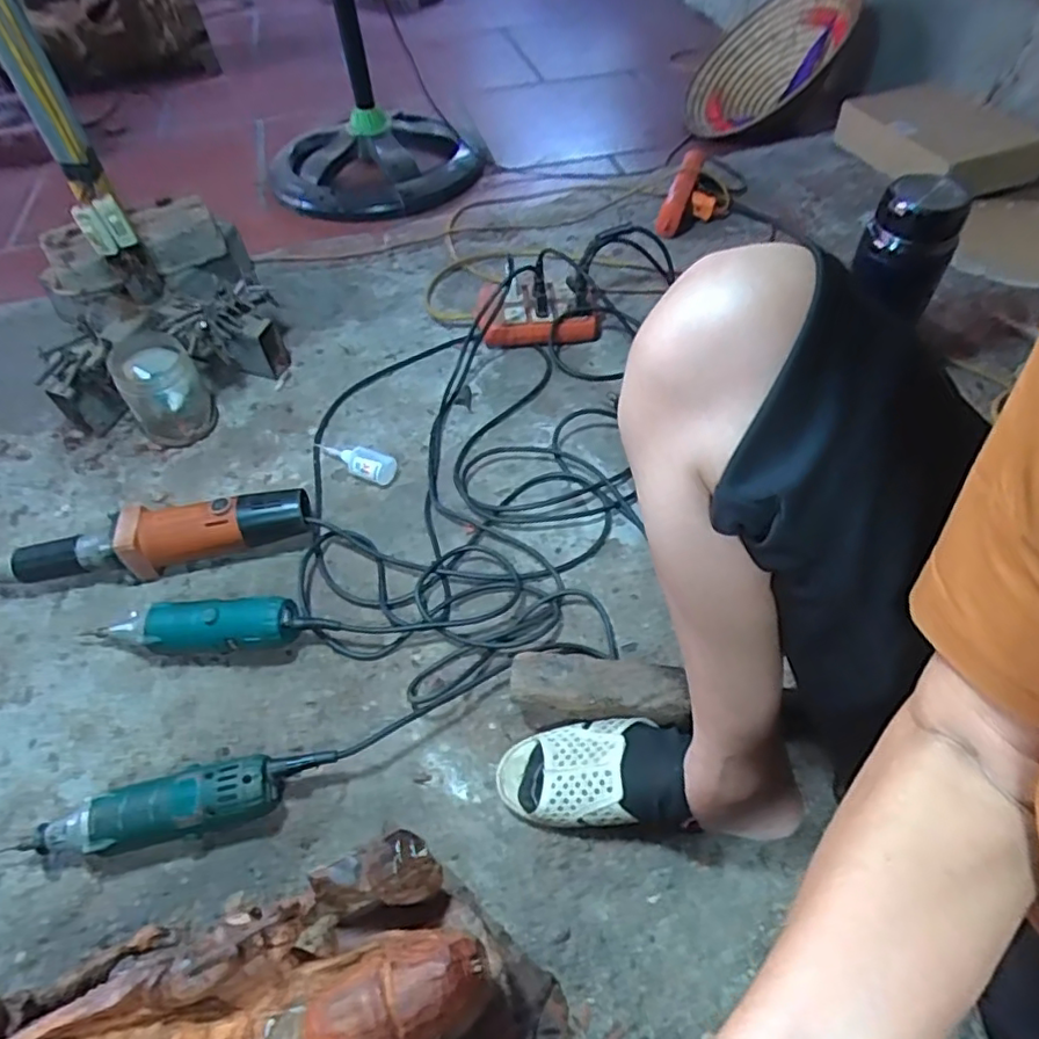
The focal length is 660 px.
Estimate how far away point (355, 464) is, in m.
0.815
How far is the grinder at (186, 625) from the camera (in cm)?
67.0
